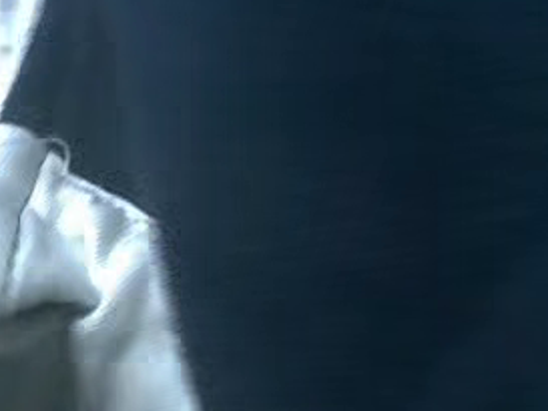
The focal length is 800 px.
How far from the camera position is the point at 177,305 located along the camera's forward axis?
83 millimetres

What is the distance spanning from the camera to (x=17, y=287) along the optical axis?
8.9 cm

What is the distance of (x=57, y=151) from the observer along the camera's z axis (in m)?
0.095

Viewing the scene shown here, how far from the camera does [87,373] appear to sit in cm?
8.5

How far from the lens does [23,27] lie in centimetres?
10.1

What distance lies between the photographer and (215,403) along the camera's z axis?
79mm

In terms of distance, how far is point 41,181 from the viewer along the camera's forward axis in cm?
9.3

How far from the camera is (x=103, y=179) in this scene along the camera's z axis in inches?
3.79

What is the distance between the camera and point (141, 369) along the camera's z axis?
8.5 centimetres
